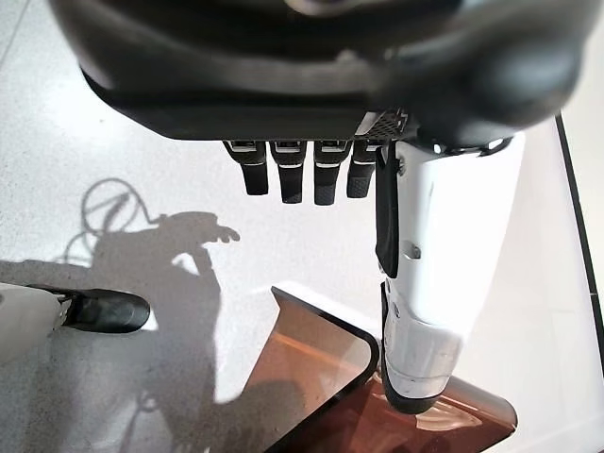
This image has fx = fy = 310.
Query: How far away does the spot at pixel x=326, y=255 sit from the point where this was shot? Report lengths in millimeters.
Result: 676 millimeters.
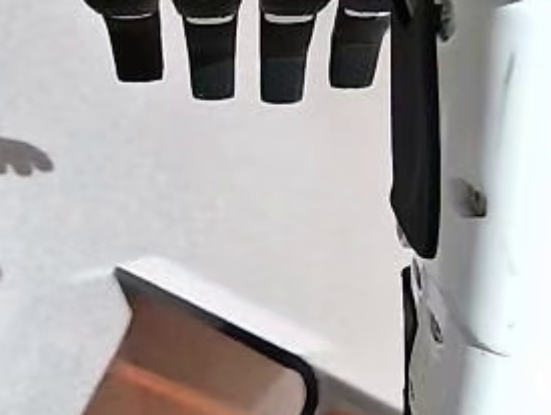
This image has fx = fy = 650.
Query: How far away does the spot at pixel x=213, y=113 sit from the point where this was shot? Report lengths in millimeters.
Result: 705 millimeters.
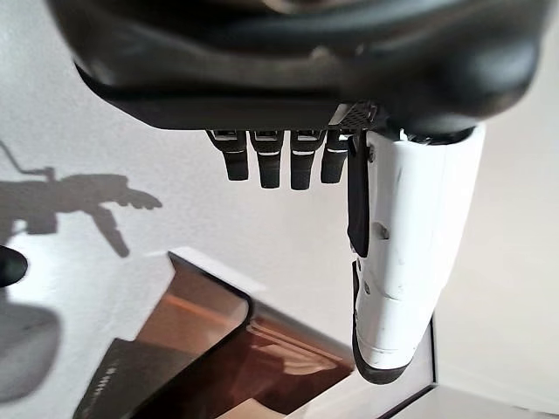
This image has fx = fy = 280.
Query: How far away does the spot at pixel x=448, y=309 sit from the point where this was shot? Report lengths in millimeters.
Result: 1233 millimeters.
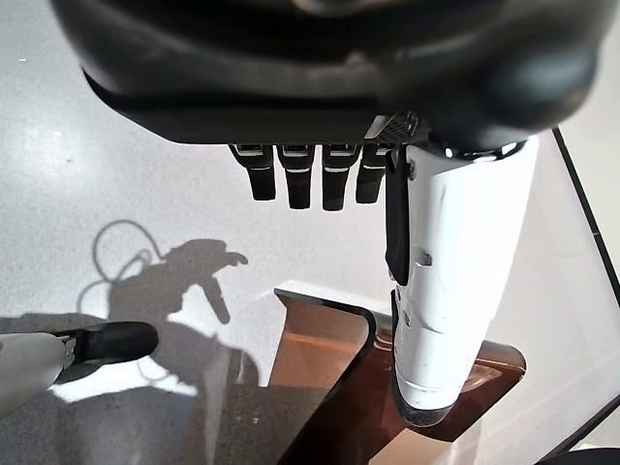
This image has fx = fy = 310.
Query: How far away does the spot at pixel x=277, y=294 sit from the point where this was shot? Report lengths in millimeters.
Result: 616 millimeters.
